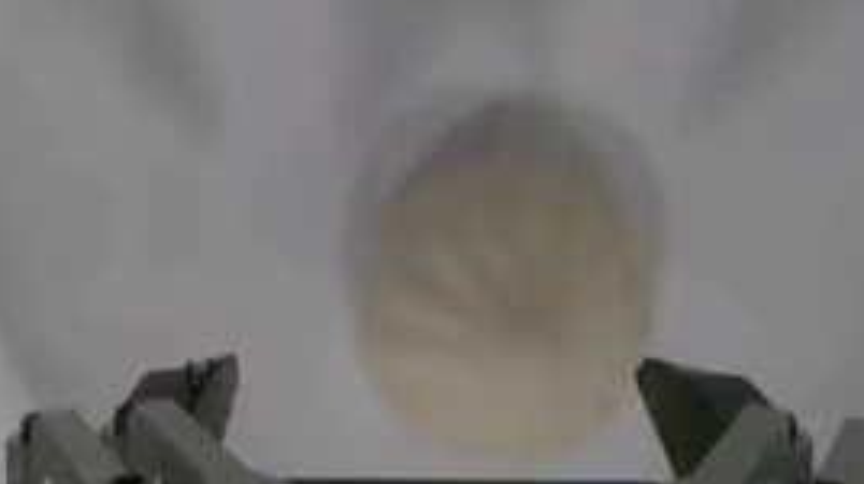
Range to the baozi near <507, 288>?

The baozi near <507, 288> is at a depth of 297 millimetres.

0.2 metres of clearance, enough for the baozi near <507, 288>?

Yes.

